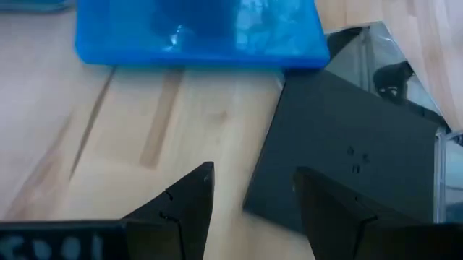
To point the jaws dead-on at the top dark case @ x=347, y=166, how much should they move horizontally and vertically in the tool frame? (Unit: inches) 3.0 in right, 1.2 in down
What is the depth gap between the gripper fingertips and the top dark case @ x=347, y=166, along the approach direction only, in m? 0.062 m
